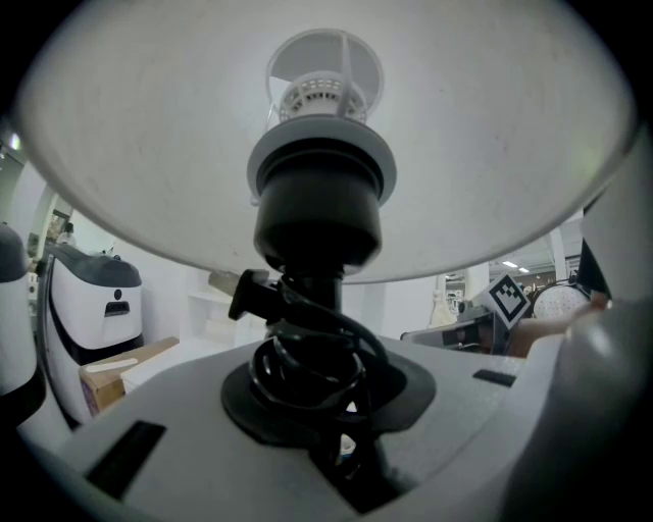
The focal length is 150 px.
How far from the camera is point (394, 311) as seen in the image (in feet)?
3.488

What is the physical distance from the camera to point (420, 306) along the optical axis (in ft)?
3.733

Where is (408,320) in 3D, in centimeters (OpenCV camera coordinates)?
(64.8, 48.2, 108.7)

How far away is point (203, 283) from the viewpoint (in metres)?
0.681

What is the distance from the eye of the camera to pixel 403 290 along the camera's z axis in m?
1.114

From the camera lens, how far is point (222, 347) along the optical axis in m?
0.609

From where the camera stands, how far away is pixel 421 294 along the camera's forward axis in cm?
115.9

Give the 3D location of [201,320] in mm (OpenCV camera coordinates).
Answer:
(-689, 336, 677)

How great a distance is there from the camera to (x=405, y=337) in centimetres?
19.5

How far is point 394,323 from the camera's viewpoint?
1.048m

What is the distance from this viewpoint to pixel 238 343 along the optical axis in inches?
22.82
